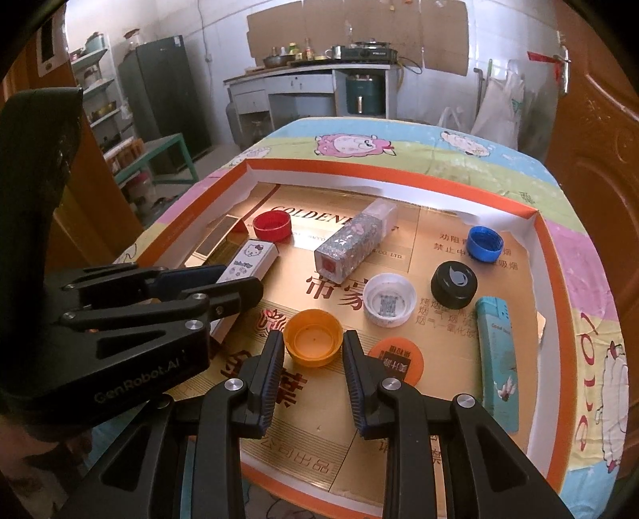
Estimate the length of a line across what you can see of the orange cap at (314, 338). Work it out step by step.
Real size ≈ 3.0 cm
Opposite edges: (307, 309), (321, 366)
Size in the image = √((321 - 307)² + (366 - 309)²) = 59 px
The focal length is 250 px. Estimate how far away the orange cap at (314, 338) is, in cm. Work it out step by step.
Distance = focal length × real size / size in the image = 250 × 3.0 / 59 = 12.7 cm
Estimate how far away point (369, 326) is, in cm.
13.5
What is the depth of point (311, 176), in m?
0.229
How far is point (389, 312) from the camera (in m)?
0.131
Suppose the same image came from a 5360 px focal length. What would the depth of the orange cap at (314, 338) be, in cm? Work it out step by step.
Distance = focal length × real size / size in the image = 5360 × 3.0 / 59 = 272.5 cm
